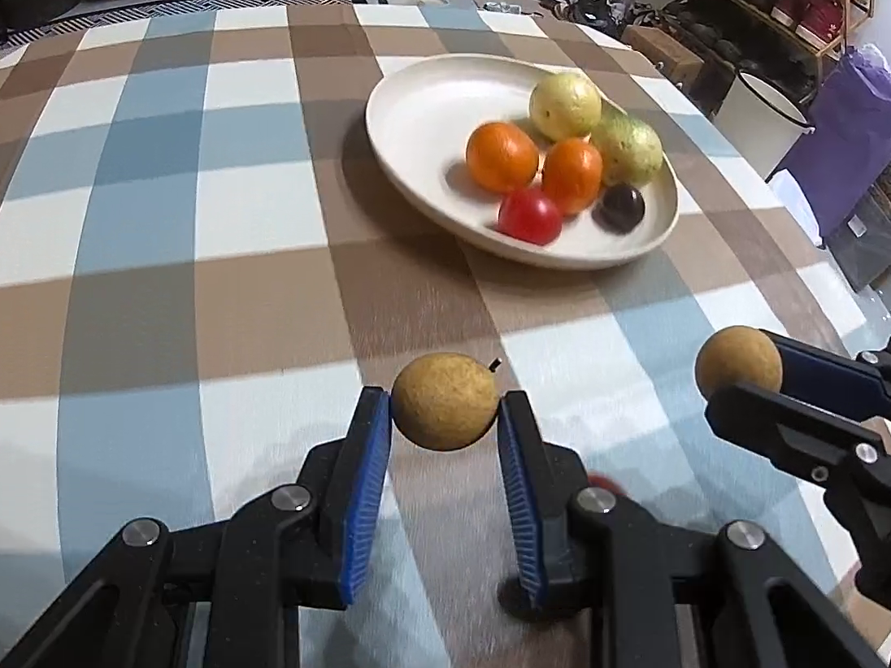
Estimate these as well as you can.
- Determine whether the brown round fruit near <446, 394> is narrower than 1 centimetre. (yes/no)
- No.
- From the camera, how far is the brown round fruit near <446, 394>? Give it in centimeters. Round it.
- 11 centimetres.
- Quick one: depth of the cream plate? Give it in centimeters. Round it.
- 31 centimetres.
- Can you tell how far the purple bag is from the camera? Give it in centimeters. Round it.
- 99 centimetres.
